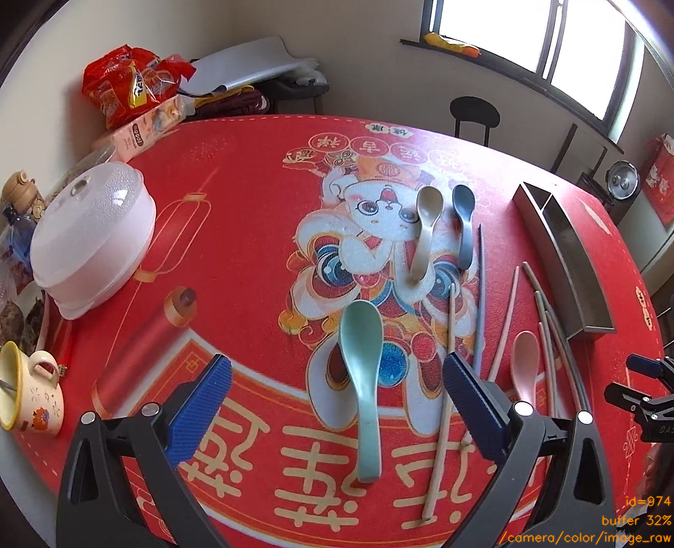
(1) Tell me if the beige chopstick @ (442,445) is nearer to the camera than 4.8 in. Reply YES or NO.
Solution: NO
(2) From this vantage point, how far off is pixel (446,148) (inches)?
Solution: about 17.5 in
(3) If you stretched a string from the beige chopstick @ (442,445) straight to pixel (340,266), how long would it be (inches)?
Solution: about 7.6 in
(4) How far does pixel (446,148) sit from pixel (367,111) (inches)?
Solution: about 31.9 in
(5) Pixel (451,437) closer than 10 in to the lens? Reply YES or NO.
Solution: YES
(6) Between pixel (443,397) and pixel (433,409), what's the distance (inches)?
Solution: about 0.5 in
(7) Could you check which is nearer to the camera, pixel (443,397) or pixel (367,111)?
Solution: pixel (443,397)
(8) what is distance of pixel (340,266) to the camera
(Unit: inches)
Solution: about 10.4 in
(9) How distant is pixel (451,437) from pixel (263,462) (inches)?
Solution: about 6.0 in
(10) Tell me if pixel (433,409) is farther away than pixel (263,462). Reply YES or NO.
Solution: YES
